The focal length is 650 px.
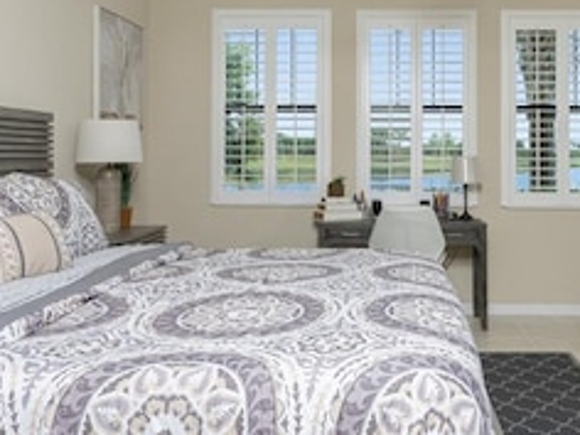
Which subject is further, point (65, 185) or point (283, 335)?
point (65, 185)

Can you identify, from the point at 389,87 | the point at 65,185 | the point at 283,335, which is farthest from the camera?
the point at 389,87

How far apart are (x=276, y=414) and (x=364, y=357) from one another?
0.24 meters

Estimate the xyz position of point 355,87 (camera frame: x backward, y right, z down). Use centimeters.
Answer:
(-511, 55, -106)

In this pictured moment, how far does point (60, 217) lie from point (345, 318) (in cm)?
176

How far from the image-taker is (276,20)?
5.14 m

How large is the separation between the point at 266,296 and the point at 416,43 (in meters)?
3.50

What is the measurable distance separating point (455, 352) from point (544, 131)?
3.96 metres

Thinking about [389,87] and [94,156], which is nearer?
[94,156]

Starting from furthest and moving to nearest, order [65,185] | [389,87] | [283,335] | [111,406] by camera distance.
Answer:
[389,87] > [65,185] > [283,335] > [111,406]

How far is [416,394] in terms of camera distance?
4.46 ft

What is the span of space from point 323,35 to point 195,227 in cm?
186

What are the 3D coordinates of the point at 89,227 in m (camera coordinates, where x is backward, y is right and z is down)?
(-3.27, -0.95, 0.03)

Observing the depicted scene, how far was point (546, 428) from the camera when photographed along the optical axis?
115 inches

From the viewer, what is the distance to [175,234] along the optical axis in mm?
5390

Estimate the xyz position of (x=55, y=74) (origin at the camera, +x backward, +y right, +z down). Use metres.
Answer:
(-3.76, -1.29, -0.82)

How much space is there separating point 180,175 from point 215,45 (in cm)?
109

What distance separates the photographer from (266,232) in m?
5.32

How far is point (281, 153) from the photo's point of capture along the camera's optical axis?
5249mm

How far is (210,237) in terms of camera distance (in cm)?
537

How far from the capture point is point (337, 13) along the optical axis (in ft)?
16.6

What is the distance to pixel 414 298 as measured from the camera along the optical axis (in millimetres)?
2078
